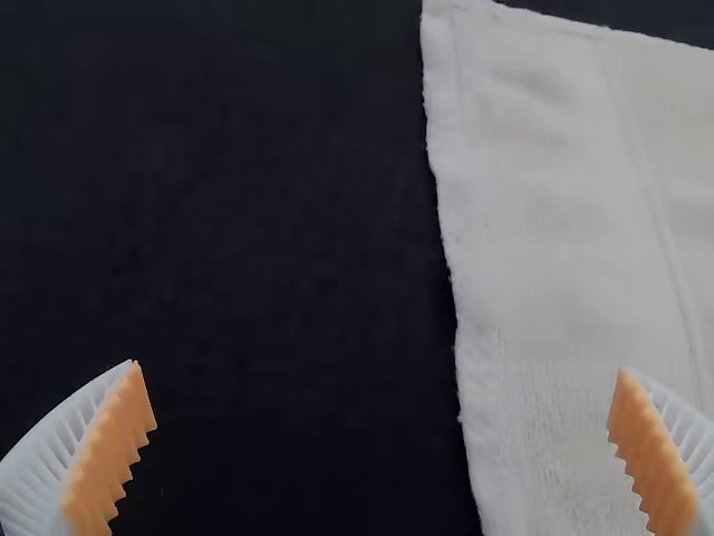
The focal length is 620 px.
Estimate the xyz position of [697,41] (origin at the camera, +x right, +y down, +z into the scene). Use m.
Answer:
(0.177, -0.134, 0.279)

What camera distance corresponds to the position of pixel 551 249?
0.20 metres

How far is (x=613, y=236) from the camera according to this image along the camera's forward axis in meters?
0.21

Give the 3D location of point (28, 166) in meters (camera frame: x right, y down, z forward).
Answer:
(-0.136, -0.043, 0.194)

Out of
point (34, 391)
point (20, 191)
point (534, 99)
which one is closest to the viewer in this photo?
point (34, 391)

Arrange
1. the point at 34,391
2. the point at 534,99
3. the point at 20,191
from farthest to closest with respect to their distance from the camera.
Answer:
the point at 534,99 → the point at 20,191 → the point at 34,391

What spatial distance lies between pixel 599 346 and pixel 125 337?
148 millimetres

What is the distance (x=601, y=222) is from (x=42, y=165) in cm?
20.9

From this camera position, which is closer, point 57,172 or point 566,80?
point 57,172

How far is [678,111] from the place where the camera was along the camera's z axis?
24.5 cm

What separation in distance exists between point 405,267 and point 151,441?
0.309 feet

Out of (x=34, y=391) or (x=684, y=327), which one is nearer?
(x=34, y=391)

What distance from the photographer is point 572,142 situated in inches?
8.85

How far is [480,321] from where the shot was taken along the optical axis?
7.31 inches

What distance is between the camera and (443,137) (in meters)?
0.22

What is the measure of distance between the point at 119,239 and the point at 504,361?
128 millimetres

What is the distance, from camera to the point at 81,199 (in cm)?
19.0

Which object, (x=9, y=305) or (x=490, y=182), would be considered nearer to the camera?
(x=9, y=305)

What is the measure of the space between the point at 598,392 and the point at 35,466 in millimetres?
157

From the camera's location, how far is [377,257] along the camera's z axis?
192mm

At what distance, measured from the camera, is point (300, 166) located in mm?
205

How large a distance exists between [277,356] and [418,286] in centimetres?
4.8

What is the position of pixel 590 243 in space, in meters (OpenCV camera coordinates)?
(0.071, -0.012, 0.203)
